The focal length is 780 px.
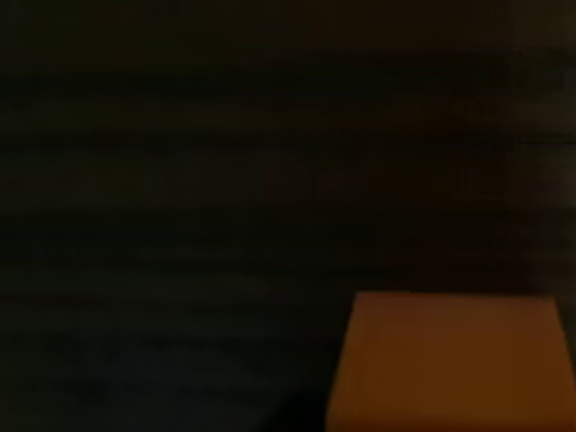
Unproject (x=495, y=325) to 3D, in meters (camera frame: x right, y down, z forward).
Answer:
(0.024, 0.013, 0.090)

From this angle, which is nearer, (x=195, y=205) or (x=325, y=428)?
(x=325, y=428)

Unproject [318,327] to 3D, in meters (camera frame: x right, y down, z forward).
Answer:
(0.004, 0.015, 0.105)

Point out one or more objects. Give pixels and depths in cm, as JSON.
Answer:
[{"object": "orange cube", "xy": [457, 402], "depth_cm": 7.7}]

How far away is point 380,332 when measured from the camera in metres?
0.090

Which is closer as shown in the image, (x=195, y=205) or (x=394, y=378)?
(x=394, y=378)

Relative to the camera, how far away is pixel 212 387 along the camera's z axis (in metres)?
0.111

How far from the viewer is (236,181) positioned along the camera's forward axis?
100 mm

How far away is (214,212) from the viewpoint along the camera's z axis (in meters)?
0.102

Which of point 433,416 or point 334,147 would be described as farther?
point 334,147

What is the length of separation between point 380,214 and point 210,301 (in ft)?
0.084

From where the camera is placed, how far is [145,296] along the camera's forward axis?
0.355ft

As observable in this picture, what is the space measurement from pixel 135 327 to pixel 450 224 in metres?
0.044

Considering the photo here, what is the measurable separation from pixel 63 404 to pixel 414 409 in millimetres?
59

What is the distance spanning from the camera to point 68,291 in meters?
0.110

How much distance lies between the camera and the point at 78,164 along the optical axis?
103 millimetres

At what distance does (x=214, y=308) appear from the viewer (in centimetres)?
10.7
